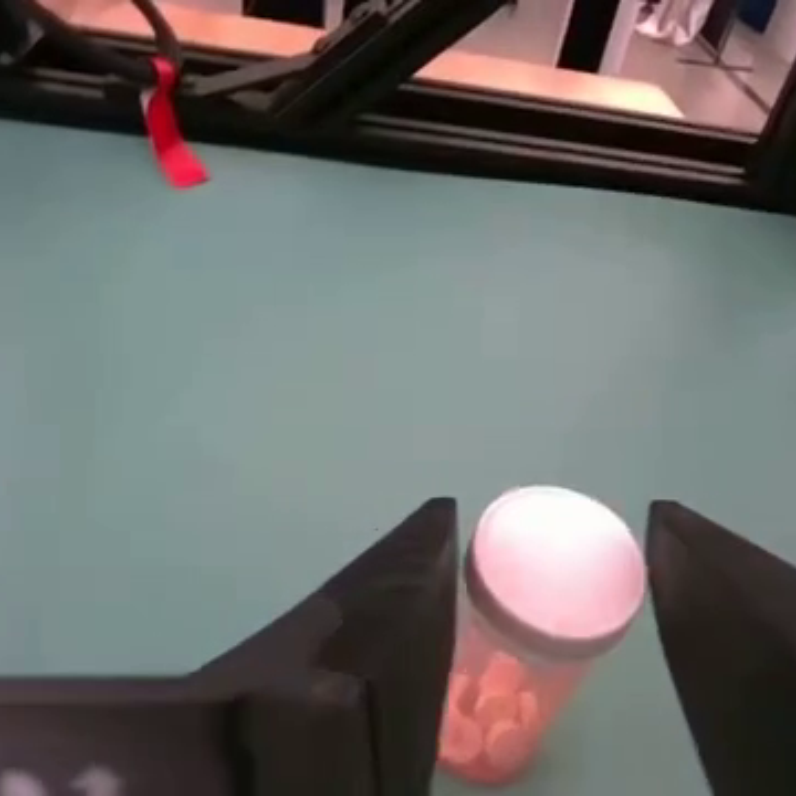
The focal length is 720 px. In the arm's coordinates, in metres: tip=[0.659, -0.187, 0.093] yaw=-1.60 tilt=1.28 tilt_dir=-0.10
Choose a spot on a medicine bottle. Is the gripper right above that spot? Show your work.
Medicine bottle: pixel (551, 580)
Going straight down, the gripper lands at: (556, 529)
Error right in the image ≈ -0.002 m
Error up in the image ≈ -0.010 m
Image right, in the arm's axes = (cos(yaw), sin(yaw)) = (cos(-1.60), sin(-1.60)) = (-0.029, -1.000)
Image up, in the arm's axes = (-sin(yaw), cos(yaw)) = (1.000, -0.029)
Move = error right · image right + error up · image up = -0.002 · (-0.029, -1.000) + (-0.010) · (1.000, -0.029) = (-0.010, 0.002) m
Goal = tip + move = (0.659, -0.187) + (-0.010, 0.002) = (0.649, -0.185) m
Distance to move = √((-0.010)² + 0.002²) = 0.010 m
Lined up (within 0.02 m)? 0.010 < 0.02, so yes
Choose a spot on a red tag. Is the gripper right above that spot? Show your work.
Red tag: pixel (171, 133)
Going straight down, the gripper lands at: (556, 529)
Error right in the image ≈ -0.129 m
Error up in the image ≈ 0.202 m
Image right, in the arm's axes = (cos(yaw), sin(yaw)) = (cos(-1.60), sin(-1.60)) = (-0.029, -1.000)
Image up, in the arm's axes = (-sin(yaw), cos(yaw)) = (1.000, -0.029)
Move = error right · image right + error up · image up = -0.129 · (-0.029, -1.000) + 0.202 · (1.000, -0.029) = (0.206, 0.123) m
Goal = tip + move = (0.659, -0.187) + (0.206, 0.123) = (0.865, -0.064) m
Distance to move = √(0.206² + 0.123²) = 0.240 m
Lined up (within 0.02 m)? 0.240 ≥ 0.02, so no
